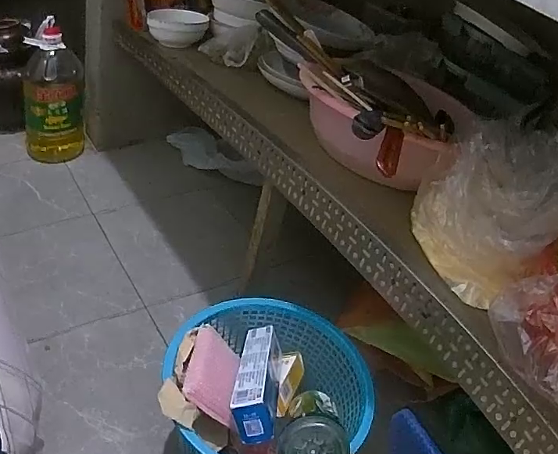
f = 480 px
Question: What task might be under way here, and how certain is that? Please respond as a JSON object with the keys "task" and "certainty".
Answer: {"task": "collecting or sorting household items and packaging in a basket", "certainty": "low"}

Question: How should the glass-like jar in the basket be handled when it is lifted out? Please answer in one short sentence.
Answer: It should be gripped firmly but gently around its body and lifted slowly, as it may be breakable.

Question: What's the depth of the pink packet at pixel (209, 380) in this frame?
Answer: The depth is 49.8 centimeters.

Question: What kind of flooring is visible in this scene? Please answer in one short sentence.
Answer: The floor is covered with grey tiles.

Question: please estimate depth for the surface at (316, 380)
Answer: 63.5 centimeters, roughly.

Question: Estimate the camera's range to the surface at (82, 181).
Answer: About 108.5 centimeters.

